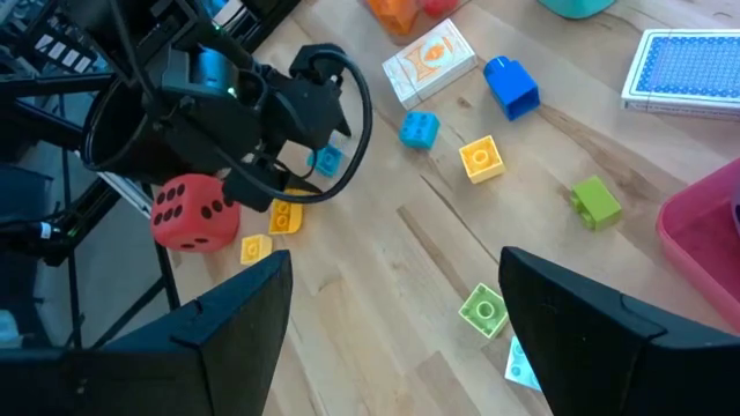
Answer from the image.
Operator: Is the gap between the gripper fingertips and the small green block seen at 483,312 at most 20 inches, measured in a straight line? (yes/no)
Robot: yes
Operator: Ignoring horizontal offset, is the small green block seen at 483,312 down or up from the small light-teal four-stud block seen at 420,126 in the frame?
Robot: down
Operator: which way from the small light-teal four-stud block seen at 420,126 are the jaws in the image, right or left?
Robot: left
